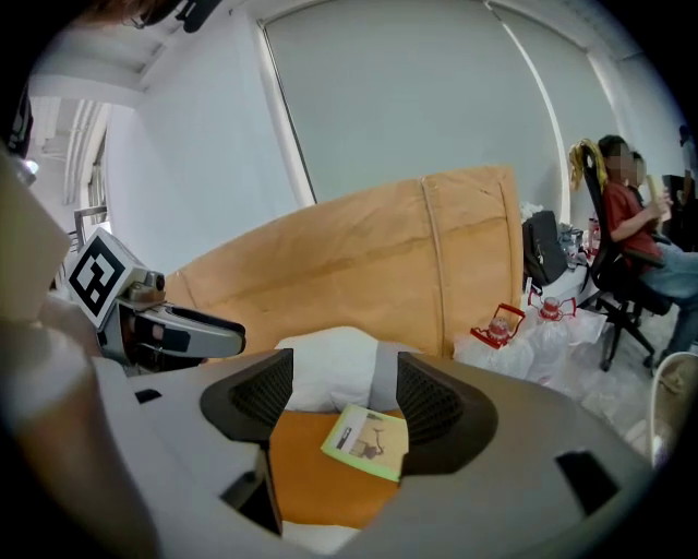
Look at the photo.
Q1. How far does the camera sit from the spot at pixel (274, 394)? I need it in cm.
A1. Estimated at 7 cm.

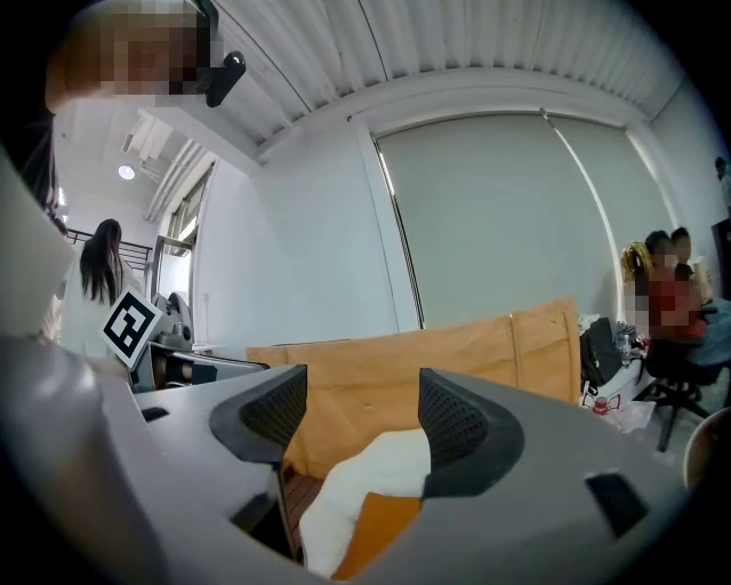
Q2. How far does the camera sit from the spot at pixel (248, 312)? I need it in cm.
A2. Estimated at 116 cm.

